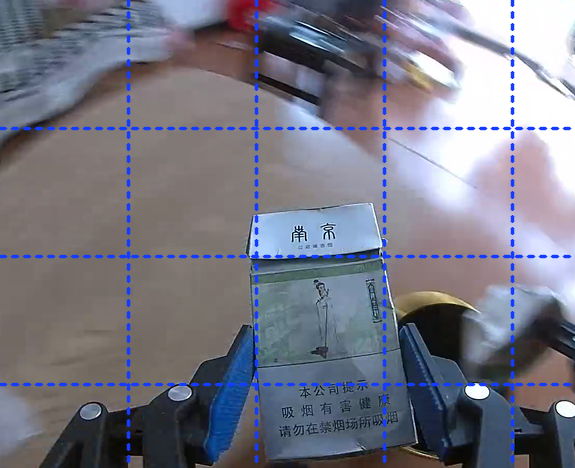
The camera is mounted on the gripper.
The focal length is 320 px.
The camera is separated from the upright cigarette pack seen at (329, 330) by 10.7 centimetres.
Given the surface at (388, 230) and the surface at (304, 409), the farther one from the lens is the surface at (388, 230).
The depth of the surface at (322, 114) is 116.7 centimetres.
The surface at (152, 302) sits 23.1 centimetres from the camera.
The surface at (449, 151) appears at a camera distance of 109.5 centimetres.
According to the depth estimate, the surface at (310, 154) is 33.8 centimetres from the camera.
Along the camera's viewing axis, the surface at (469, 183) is 98.7 centimetres out.
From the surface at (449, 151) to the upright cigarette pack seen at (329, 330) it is 121.4 centimetres.
